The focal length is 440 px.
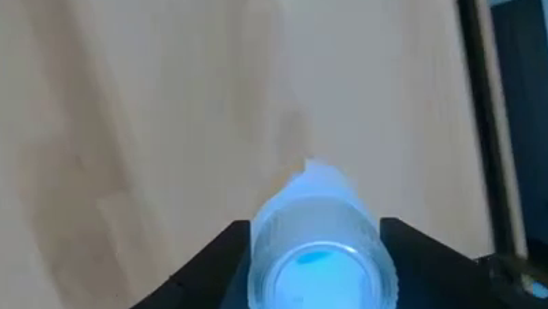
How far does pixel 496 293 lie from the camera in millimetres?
68

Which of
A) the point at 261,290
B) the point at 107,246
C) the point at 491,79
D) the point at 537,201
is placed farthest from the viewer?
the point at 537,201

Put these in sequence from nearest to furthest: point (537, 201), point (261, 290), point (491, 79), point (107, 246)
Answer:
point (261, 290) < point (491, 79) < point (107, 246) < point (537, 201)

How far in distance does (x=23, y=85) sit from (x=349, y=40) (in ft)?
0.648

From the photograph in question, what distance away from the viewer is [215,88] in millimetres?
237

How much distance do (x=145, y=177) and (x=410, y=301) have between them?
0.609 ft

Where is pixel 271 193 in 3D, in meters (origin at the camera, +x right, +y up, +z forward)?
(-0.002, -0.022, 0.248)

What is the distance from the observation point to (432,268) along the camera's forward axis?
0.255 ft

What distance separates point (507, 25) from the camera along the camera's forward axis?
0.611m

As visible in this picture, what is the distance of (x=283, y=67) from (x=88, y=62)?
12.4cm

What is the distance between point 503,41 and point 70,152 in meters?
0.577

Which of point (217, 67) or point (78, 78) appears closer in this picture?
point (217, 67)

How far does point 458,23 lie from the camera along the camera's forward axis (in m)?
0.242

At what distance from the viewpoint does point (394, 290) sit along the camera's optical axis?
89 millimetres

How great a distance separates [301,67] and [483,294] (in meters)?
0.184

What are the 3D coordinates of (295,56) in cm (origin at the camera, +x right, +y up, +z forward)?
(1.2, 5.2, 23.7)

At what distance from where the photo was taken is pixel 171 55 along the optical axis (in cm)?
23.2

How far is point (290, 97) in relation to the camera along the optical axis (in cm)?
24.0

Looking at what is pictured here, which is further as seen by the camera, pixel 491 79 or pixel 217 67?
pixel 491 79

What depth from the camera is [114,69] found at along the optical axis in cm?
23.1

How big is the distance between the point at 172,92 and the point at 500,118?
20.3 centimetres

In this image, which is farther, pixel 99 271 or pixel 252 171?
pixel 99 271

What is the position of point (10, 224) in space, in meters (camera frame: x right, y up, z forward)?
(-0.172, -0.046, 0.284)
